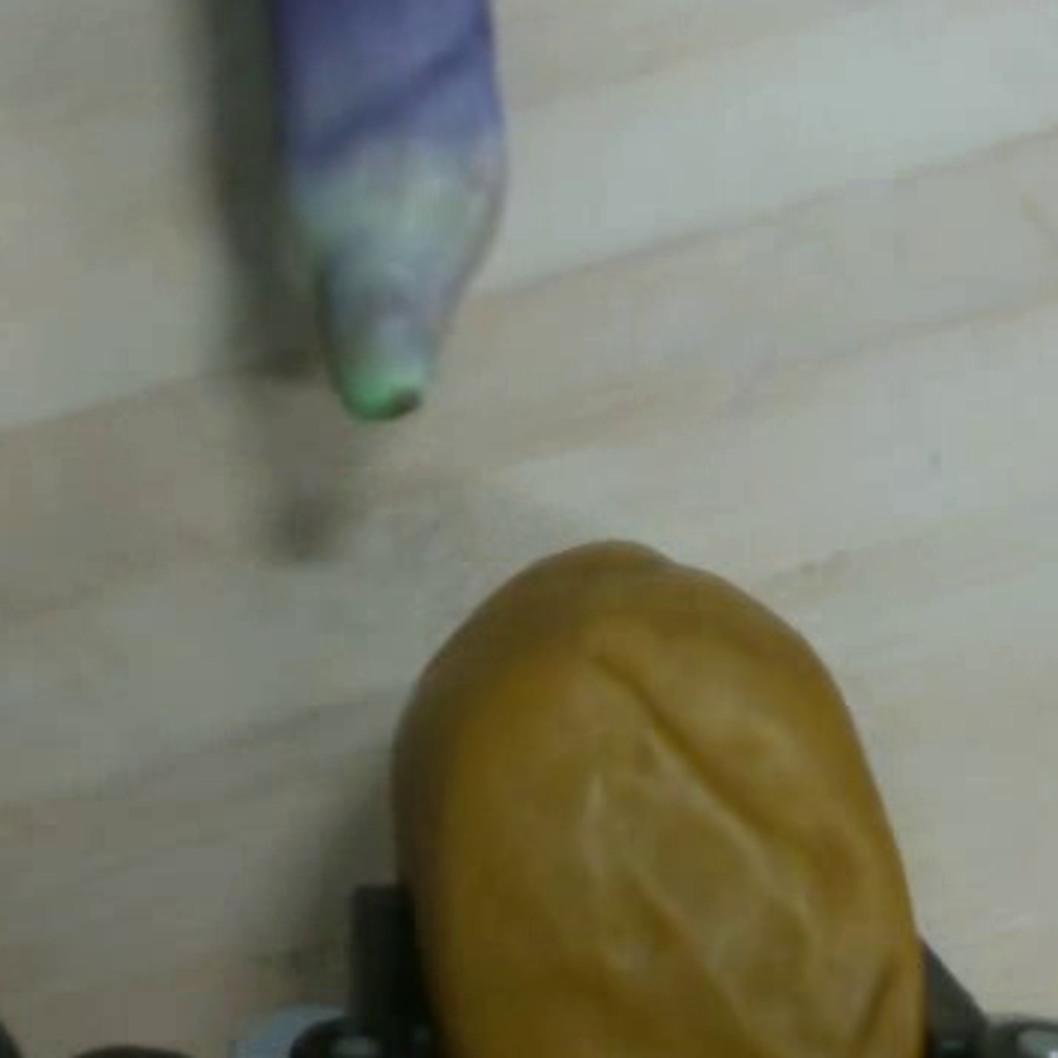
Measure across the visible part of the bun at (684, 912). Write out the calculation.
Physical span ≈ 3.9 cm
Endpoints: (428, 978), (900, 858)
Apparent span = √((900 − 428)² + (978 − 858)²) = 487 px
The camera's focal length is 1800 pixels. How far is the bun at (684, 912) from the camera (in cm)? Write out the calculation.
Depth = focal length × physical span / apparent span = 1800 × 3.9 / 487 = 14.4 cm
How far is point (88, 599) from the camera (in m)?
0.213
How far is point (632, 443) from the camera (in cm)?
21.6
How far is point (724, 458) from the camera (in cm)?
21.6
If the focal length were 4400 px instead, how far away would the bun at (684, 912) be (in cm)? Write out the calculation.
Depth = focal length × physical span / apparent span = 4400 × 3.9 / 487 = 35.2 cm
